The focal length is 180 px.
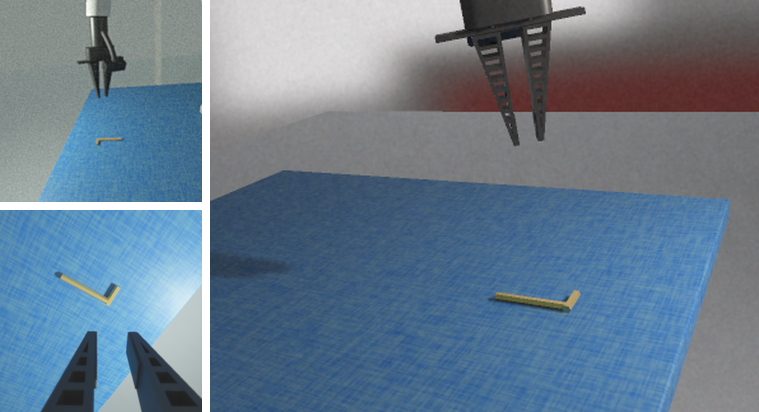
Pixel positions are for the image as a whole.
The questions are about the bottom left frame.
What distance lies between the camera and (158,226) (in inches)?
9.73

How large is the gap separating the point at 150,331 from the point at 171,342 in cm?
114.9

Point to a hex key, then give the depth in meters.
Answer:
[91, 291], 0.265 meters

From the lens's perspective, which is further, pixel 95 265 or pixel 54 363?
pixel 54 363

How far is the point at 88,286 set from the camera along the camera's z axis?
0.884 ft

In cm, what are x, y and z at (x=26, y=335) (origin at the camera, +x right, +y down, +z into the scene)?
(-12.1, 3.9, 28.9)

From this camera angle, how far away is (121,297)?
282 mm

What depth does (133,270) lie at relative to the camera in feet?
0.876

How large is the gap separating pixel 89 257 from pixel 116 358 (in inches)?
7.19

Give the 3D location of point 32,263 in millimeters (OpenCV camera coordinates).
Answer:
(-96, -66, 249)

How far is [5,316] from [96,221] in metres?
0.193

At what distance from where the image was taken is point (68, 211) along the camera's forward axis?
0.752 feet

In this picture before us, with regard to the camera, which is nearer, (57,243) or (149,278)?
(57,243)

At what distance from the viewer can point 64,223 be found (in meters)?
0.234

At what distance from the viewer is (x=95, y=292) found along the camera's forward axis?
0.881 ft

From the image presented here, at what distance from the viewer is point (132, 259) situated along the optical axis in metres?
0.260

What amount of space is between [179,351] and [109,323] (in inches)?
50.37

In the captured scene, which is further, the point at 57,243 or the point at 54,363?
the point at 54,363
